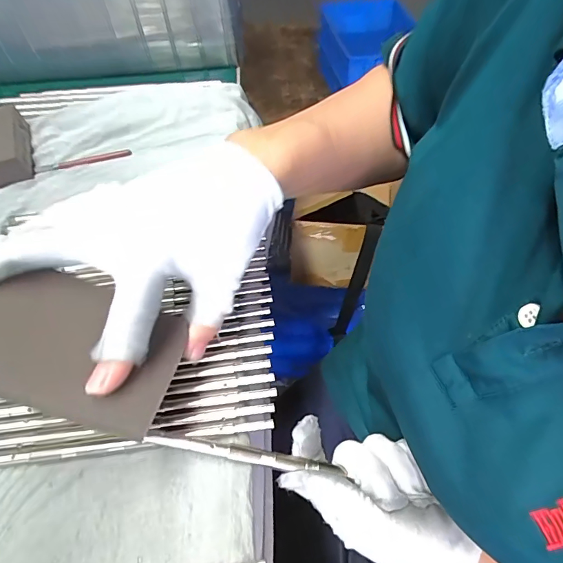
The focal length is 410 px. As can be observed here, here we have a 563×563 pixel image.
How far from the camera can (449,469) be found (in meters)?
0.185

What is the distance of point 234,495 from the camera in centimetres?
21.9

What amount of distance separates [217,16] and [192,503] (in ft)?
1.535

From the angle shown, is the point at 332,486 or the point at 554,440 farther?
the point at 332,486

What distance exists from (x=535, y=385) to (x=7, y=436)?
29.2cm

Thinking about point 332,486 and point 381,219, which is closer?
point 332,486

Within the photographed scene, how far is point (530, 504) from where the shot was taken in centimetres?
15.8

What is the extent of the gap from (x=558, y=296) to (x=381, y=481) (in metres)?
0.143

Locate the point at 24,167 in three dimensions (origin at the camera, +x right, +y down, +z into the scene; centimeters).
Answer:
(-22.5, -9.5, 39.3)

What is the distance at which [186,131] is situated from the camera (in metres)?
0.422

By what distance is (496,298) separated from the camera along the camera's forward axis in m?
0.184

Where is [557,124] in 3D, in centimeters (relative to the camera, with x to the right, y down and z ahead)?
(9.4, -5.1, 13.8)

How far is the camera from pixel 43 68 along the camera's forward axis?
19.82 inches

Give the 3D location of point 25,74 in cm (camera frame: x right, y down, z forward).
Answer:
(-28.1, -22.3, 50.7)

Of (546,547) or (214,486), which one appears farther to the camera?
(214,486)

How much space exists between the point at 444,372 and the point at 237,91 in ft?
1.252

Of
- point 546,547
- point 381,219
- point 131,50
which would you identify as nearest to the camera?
point 546,547

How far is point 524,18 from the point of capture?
0.180 metres

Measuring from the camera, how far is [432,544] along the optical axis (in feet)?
0.687

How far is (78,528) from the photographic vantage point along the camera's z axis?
0.218 m

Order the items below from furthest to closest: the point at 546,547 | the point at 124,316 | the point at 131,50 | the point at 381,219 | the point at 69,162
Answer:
the point at 381,219 > the point at 131,50 > the point at 69,162 > the point at 124,316 > the point at 546,547
